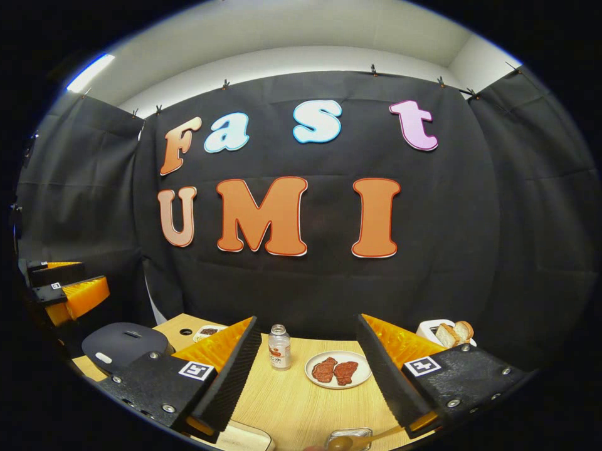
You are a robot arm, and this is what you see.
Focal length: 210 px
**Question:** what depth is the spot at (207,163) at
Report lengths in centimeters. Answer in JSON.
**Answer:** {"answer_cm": 74.2}

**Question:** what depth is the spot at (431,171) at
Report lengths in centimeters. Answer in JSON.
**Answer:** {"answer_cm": 59.4}

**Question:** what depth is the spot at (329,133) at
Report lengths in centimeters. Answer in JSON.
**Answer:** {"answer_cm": 65.4}

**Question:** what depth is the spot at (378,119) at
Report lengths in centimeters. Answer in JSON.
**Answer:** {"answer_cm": 62.1}

